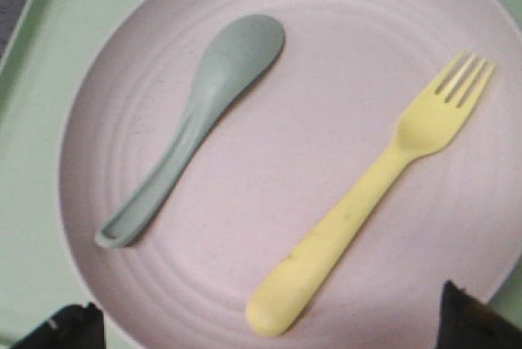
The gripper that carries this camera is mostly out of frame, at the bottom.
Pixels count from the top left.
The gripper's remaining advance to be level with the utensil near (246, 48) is 192 millimetres.
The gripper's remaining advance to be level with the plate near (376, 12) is 199 millimetres.
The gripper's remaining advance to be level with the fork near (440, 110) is 158 millimetres.
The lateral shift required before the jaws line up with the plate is 57 millimetres right.
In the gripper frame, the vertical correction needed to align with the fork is 16 millimetres up.
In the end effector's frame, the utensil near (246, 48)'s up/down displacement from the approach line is 41 millimetres up.
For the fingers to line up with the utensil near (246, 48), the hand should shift 10 millimetres left.
